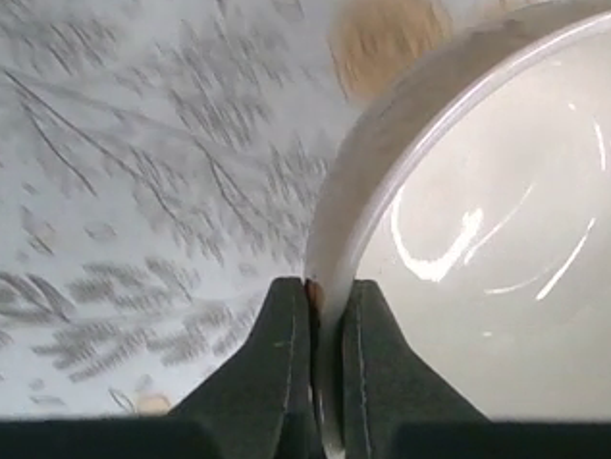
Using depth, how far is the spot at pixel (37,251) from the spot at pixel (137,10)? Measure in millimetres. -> 78
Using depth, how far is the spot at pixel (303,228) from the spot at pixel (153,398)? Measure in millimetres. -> 73
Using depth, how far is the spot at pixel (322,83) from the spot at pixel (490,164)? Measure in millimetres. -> 89
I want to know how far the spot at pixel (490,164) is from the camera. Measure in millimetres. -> 183
